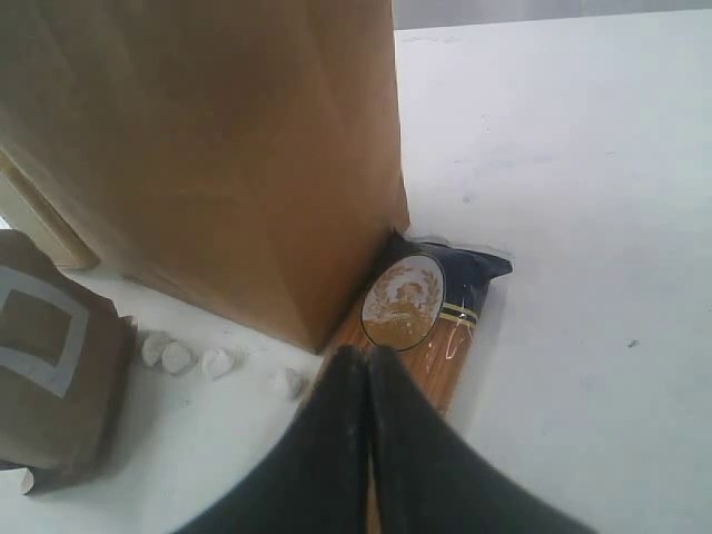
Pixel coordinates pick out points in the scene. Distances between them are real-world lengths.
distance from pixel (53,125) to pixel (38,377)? Roughly 0.146 meters
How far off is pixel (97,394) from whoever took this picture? Roughly 0.352 meters
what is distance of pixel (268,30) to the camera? Roughly 0.214 meters
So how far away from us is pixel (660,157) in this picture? Roughly 0.439 meters
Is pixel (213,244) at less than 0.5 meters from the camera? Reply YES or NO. YES
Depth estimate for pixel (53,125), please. Roughly 0.270 meters
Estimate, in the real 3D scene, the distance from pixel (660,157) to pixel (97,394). Roughly 0.447 meters
